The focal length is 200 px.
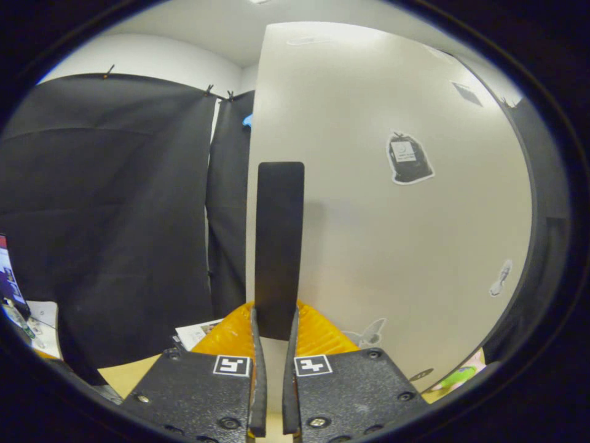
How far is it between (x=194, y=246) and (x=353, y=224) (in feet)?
3.084

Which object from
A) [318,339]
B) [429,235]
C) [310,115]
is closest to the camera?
[318,339]

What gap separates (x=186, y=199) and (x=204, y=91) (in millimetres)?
800

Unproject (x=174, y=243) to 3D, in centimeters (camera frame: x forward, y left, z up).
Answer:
(81.8, 57.6, -12.1)

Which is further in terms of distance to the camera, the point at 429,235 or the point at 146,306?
the point at 146,306

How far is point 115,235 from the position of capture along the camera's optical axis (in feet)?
2.046

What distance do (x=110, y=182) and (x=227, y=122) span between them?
775 mm

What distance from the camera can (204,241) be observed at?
95.8 cm

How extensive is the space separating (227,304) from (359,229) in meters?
0.991

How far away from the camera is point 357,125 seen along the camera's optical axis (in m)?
0.162

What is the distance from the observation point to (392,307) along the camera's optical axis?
0.151m

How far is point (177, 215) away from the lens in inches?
32.88

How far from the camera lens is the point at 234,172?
3.183ft

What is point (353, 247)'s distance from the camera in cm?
16.5

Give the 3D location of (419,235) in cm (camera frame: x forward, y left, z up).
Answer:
(14.7, -10.9, -1.3)

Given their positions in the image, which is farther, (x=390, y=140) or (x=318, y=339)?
(x=390, y=140)

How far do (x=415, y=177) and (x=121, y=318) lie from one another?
3.980 ft

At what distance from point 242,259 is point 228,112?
101.0 cm

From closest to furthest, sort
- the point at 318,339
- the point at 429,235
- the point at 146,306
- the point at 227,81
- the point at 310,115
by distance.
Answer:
the point at 318,339
the point at 429,235
the point at 310,115
the point at 146,306
the point at 227,81

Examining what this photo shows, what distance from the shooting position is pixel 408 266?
0.150 metres

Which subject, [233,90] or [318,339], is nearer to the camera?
[318,339]

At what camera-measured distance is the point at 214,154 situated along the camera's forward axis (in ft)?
3.329

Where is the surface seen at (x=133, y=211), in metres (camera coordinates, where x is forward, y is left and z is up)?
(0.661, 0.712, 0.054)
